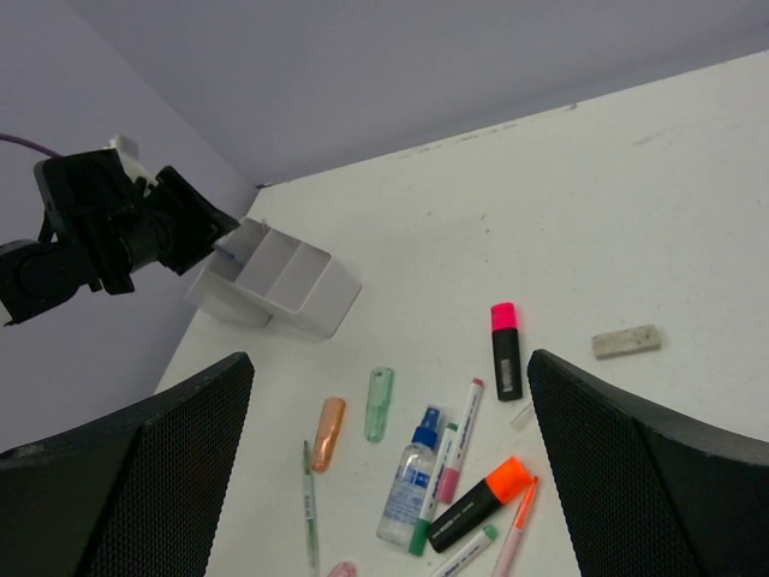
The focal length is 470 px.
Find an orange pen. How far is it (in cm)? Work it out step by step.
Position in the image: (332, 414)
Opposite edges: (318, 472), (336, 398)
Size in the image = √((336 − 318)² + (472 − 398)²) = 76 px
Real size ≈ 8.3 cm
Distance from the camera = focal length × real size / size in the image = 470 × 8.3 / 76 = 51.3 cm
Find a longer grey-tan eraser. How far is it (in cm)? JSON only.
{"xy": [639, 339], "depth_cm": 40.8}
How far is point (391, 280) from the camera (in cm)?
63.6
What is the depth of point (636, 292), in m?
0.444
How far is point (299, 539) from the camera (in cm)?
49.2
